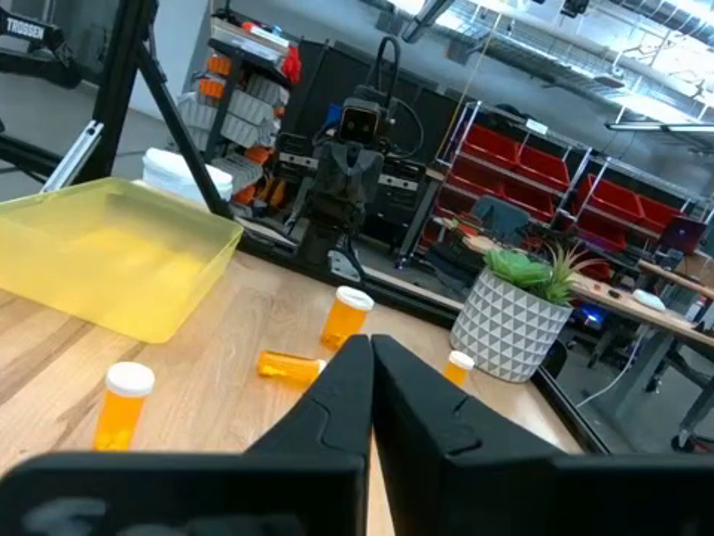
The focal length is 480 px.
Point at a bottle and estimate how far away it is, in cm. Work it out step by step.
Position in the image: (131, 378)
Edges: (104, 404), (140, 411)
Size in pixels = sqrt((140 - 104)^2 + (411 - 404)^2) = 37 px
Actual size ≈ 2.1 cm
Distance = focal length * actual size / size in pixels = 480 * 2.1 / 37 = 27.2 cm
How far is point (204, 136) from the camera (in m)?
2.57
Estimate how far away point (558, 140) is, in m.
4.43
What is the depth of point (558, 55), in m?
4.60
